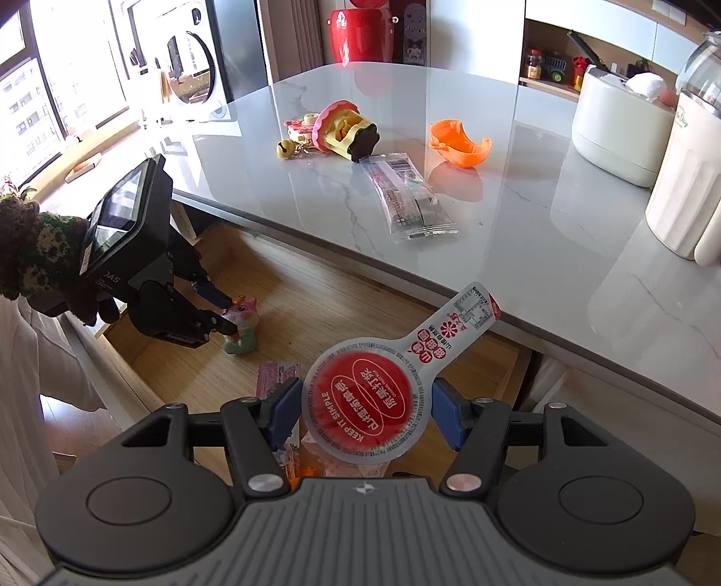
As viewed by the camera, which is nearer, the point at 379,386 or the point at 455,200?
the point at 379,386

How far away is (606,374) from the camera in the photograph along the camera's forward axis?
0.512 ft

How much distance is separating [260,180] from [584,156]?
0.345 metres

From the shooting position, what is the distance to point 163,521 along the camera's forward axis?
0.039 meters

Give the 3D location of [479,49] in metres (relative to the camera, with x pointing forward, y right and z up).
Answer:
(1.090, 0.497, 1.105)

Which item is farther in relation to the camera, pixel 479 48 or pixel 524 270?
pixel 479 48

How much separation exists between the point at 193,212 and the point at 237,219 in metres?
0.171

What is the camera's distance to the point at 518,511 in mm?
44

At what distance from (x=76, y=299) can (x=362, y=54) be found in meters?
1.333

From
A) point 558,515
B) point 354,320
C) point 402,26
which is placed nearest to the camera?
point 558,515

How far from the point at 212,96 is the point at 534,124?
180.2cm

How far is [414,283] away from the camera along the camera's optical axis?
19.9 cm

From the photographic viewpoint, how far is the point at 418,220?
225 millimetres

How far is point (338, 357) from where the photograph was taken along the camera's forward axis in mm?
123

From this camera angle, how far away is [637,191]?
0.257m

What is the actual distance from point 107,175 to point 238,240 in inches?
73.21

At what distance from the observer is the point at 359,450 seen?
113 millimetres

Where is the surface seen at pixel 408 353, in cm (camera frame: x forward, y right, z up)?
(12.6, 1.6, -1.9)

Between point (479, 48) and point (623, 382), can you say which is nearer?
point (623, 382)

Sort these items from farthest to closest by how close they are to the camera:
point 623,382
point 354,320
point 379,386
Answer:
point 354,320
point 623,382
point 379,386

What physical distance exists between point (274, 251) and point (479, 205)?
0.816ft

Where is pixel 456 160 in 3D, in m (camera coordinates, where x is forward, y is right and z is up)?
(0.264, 0.079, 0.124)

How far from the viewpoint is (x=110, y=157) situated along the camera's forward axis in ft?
5.523
